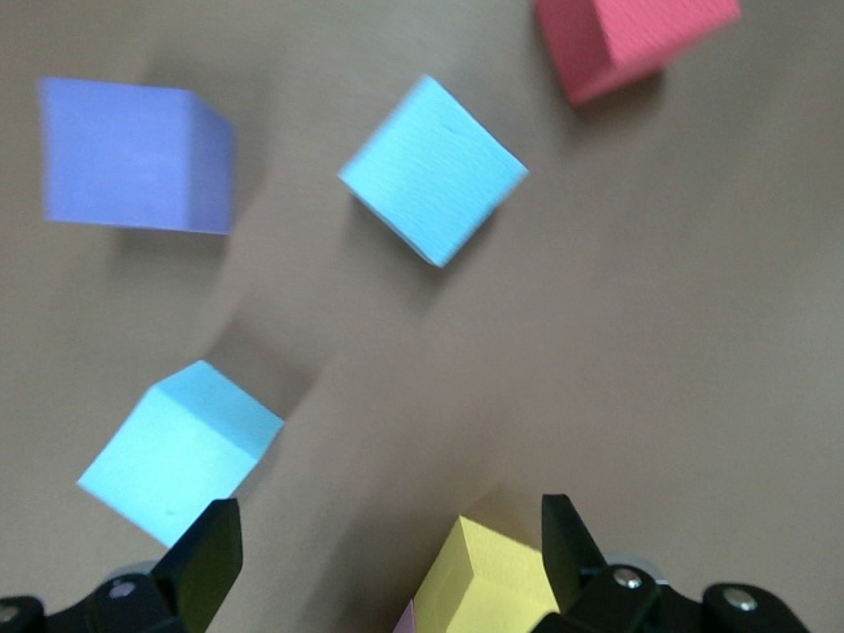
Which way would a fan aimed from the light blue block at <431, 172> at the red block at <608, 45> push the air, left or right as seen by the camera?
Right
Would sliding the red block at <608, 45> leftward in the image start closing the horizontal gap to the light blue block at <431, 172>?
Yes
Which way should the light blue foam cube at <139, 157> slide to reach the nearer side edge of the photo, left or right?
Left
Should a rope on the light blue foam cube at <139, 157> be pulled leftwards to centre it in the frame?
No
